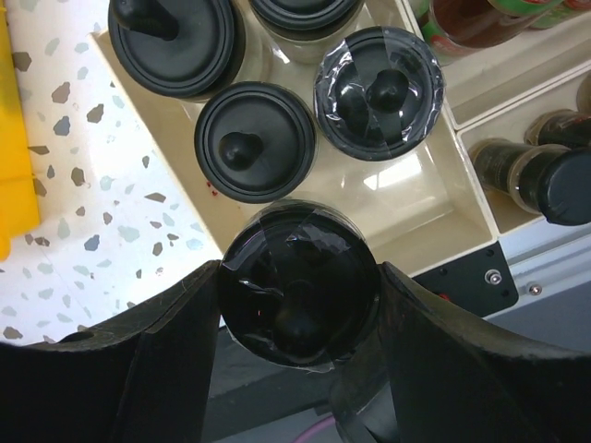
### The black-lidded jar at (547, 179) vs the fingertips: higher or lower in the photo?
The black-lidded jar at (547, 179) is higher in the photo.

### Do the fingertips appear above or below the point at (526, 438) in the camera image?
In the camera image, the fingertips are above the point at (526, 438).

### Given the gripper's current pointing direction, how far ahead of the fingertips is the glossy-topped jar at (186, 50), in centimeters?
About 9.1 cm, forward only.

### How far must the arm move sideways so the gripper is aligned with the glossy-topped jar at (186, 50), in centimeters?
About 5.4 cm to the left.

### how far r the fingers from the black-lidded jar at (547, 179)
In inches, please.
About 5.4 in.

